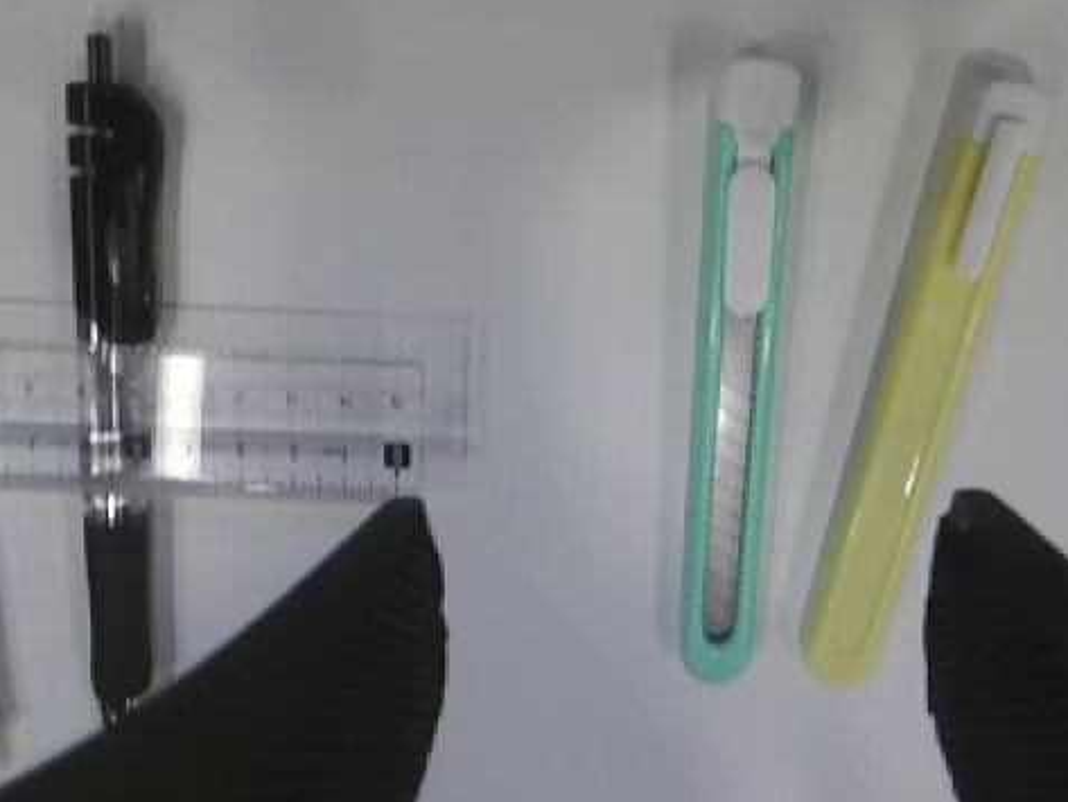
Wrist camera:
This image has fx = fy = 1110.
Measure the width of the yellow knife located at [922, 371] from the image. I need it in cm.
1.6 centimetres
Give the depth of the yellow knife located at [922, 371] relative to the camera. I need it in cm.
22.0 centimetres
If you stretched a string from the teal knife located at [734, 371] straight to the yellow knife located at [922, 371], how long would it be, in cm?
3.7 centimetres
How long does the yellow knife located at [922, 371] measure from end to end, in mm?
128 millimetres
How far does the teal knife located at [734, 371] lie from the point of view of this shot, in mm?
225 millimetres
